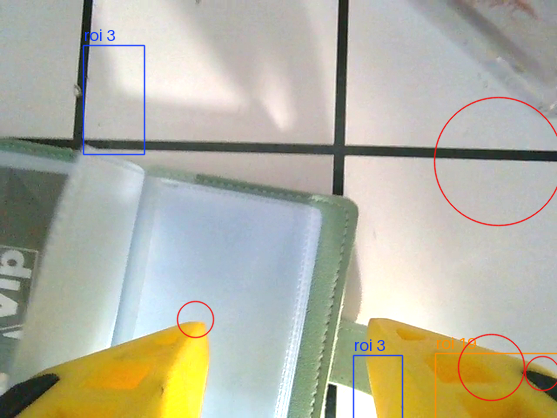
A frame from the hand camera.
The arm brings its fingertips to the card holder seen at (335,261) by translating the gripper 0.02 m right, 0.00 m up and 0.03 m forward.
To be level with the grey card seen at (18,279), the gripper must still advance 0.03 m.
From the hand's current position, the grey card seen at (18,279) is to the left.
